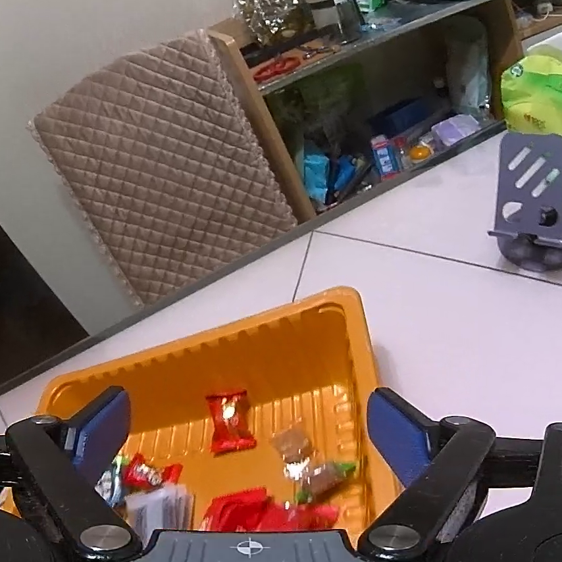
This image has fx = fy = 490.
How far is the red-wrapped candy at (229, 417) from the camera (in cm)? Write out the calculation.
Real span ≈ 4.5 cm
Edge pixels: (225, 391), (234, 450)
Span in the image = √((234 − 225)² + (450 − 391)²) = 60 px
Depth = focal length × real span ÷ span in the image = 490 × 4.5 ÷ 60 = 36.8 cm
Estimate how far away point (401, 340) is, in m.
0.359
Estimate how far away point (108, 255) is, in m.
1.107
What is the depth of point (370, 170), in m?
1.006
